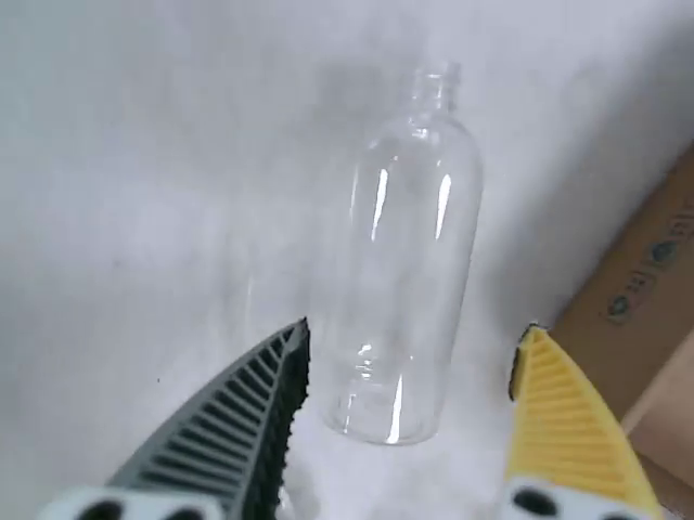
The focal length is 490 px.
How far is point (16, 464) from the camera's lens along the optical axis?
0.558 ft

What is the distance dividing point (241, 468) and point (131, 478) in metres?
0.017

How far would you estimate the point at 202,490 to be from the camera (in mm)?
78

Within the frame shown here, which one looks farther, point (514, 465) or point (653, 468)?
point (653, 468)

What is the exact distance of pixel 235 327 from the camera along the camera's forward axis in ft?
0.561

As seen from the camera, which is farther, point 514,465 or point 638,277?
point 638,277

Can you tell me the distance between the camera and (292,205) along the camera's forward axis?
16.6 cm

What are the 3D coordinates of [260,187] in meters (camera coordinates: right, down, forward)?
(-0.029, -0.025, 0.163)

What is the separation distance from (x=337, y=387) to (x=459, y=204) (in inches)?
3.13

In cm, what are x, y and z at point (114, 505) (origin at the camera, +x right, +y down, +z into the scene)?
(-3.4, 3.5, 7.1)

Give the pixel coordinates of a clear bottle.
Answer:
[407,261]

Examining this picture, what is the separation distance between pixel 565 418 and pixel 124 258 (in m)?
0.138

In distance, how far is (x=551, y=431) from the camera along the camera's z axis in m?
0.092

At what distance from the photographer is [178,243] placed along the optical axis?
0.537ft

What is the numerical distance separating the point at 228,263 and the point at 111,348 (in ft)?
0.161

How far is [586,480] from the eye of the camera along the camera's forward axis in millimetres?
80

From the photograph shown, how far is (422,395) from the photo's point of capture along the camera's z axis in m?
0.185
